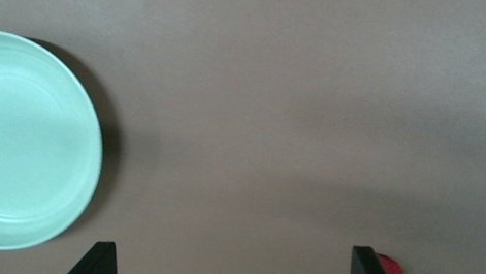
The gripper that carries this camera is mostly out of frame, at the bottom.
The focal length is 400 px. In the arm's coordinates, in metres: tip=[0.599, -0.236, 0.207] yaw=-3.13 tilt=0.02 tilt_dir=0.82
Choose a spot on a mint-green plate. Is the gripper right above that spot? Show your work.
Mint-green plate: at (13, 143)
Where the gripper would land: (251, 160)
Offset right in the picture ~ -0.223 m
Offset up in the picture ~ 0.021 m
Picture right, in the arm's axes = (cos(yaw), sin(yaw)) = (cos(-3.13), sin(-3.13)) = (-1.000, -0.012)
Picture up, in the arm's axes = (-sin(yaw), cos(yaw)) = (0.012, -1.000)
Move = offset right * picture right + offset up * picture up = -0.223 * (-1.000, -0.012) + 0.021 * (0.012, -1.000) = (0.223, -0.018) m
New position = tip + move = (0.599, -0.236) + (0.223, -0.018) = (0.822, -0.254) m
Distance to move = sqrt(0.223**2 + (-0.018)**2) = 0.224 m
Lined up (within 0.02 m)? 0.224 >= 0.02, so no
